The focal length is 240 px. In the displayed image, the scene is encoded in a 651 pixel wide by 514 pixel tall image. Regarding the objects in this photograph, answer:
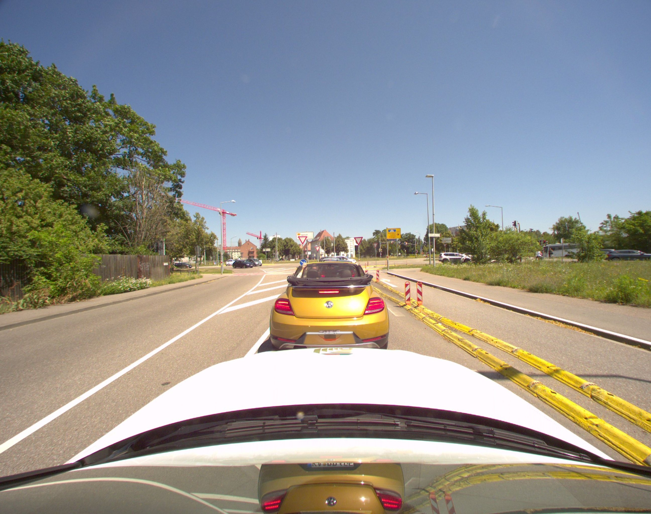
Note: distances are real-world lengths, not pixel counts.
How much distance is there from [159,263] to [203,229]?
839 inches

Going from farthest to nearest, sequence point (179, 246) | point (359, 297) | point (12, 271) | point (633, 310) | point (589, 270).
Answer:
point (179, 246) → point (589, 270) → point (12, 271) → point (633, 310) → point (359, 297)

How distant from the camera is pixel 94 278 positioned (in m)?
10.8

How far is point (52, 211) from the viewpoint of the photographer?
1212 centimetres

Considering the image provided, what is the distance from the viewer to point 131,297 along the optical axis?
35.9 feet

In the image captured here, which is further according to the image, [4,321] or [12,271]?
[12,271]

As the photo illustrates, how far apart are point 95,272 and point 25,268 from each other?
2.99 metres

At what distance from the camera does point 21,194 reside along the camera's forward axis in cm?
1088

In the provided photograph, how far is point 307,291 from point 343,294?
54 centimetres

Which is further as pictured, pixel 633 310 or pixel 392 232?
pixel 392 232

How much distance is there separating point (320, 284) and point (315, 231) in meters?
22.1

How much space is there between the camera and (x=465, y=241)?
24074 millimetres

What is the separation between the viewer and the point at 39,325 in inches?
260

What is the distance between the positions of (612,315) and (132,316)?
12.3 metres

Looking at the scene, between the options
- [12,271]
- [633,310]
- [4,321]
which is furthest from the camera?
[12,271]

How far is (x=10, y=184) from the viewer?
34.8 ft

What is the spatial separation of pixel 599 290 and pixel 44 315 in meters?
16.7

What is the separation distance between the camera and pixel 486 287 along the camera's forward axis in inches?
401

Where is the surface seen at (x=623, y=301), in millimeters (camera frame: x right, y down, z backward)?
(7498, 1159, -6217)

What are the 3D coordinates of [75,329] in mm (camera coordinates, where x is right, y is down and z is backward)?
(-6264, 1804, -6007)

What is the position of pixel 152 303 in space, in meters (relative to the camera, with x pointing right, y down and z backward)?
(-6.97, 1.86, -9.55)

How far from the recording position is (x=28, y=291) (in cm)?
899

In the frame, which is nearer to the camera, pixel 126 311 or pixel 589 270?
pixel 126 311
